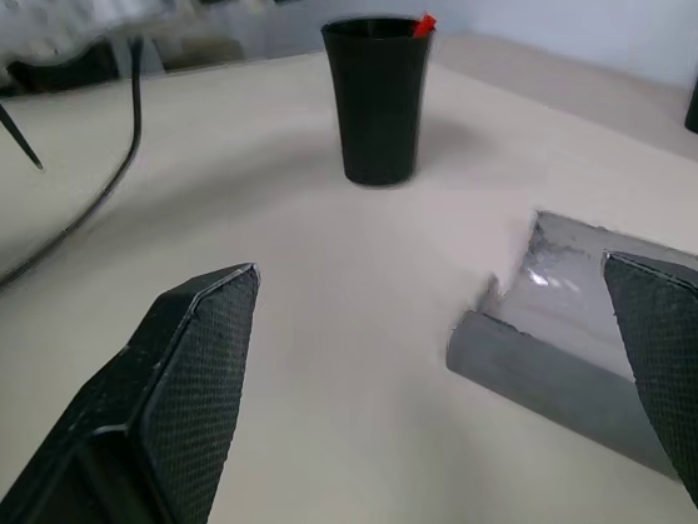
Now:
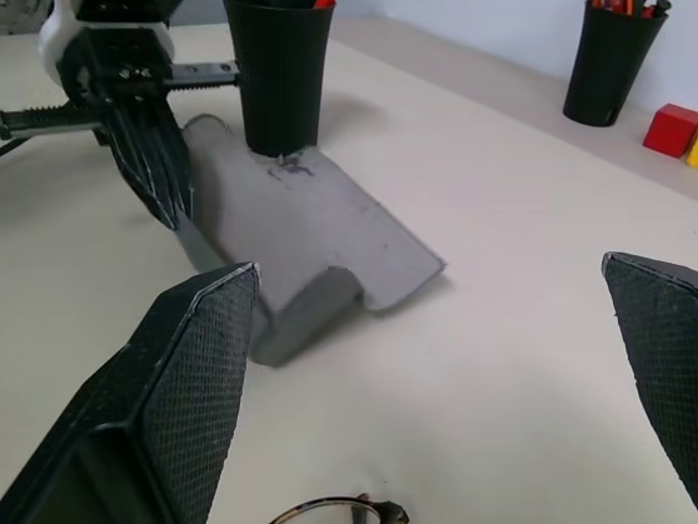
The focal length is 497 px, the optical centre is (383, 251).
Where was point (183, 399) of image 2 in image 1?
on the gripper
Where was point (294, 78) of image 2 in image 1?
[392, 109]
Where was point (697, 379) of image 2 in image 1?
on the gripper
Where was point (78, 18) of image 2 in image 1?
moved
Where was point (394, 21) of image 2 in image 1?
[493, 38]
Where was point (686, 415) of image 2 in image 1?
on the gripper
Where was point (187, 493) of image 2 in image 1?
on the gripper
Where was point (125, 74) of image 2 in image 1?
moved
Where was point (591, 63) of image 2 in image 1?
out of view
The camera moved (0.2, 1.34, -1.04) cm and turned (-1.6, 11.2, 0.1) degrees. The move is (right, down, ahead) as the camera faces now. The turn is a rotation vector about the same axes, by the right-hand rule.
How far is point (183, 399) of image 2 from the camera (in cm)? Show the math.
Same point in image 1: it moves with the camera, so can't triangulate
Depth ≈ 6.7 cm
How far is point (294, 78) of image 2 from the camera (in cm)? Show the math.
Same point in image 1: (392, 109)
Lens distortion: small
With the camera's turn undone = (392, 109) rotated by (1.6, -11.2, -0.1) degrees = (293, 92)
Shift in y = 92 - 78 = 14 px
Pixels from centre = 92 - 251 = -159 px
Depth = (focal length · move down - pixels from centre · move ahead) / shift = (497 · 1.34 - (-159) · (-1.04)) / 14 = (665.98 - 165.36) / 14 = 500.62 / 14 = 35.8 cm
